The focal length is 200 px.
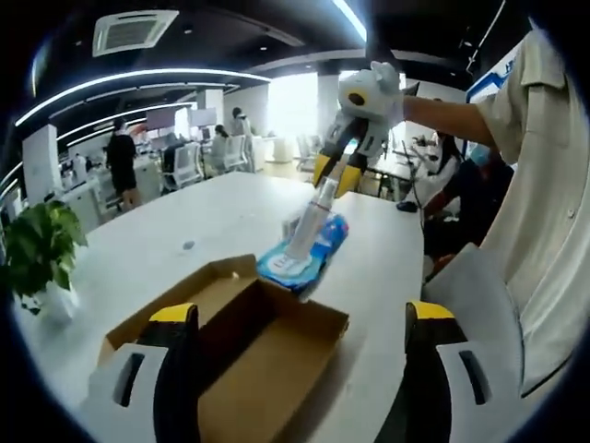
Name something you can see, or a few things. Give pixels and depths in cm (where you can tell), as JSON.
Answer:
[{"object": "grey mesh chair", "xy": [478, 295]}, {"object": "open cardboard shoe box", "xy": [241, 345], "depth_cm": 25.9}, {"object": "clear plastic bottle", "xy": [308, 221]}, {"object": "potted plant", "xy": [41, 249]}, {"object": "pale shirt", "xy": [538, 185]}, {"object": "white table", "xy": [212, 221], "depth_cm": 63.3}]

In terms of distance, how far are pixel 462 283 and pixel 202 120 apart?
4.000 metres

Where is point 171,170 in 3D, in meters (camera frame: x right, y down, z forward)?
(-1.768, -0.671, 2.150)

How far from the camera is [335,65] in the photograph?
369.3 cm

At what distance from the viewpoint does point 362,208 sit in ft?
2.479

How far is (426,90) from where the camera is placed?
318.9 centimetres

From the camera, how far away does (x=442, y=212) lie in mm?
1086

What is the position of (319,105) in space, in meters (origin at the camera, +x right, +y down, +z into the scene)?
(0.453, -3.029, 4.531)

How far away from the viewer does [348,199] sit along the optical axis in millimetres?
830

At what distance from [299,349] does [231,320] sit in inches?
4.54

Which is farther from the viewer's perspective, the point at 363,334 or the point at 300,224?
the point at 363,334

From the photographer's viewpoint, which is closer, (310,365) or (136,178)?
(310,365)

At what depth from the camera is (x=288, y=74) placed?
14.499 ft

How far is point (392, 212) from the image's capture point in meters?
0.727

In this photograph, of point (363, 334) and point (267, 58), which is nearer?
point (363, 334)

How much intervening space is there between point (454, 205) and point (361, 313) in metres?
1.268

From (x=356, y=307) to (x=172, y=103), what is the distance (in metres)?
7.307

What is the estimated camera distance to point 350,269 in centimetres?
43.9
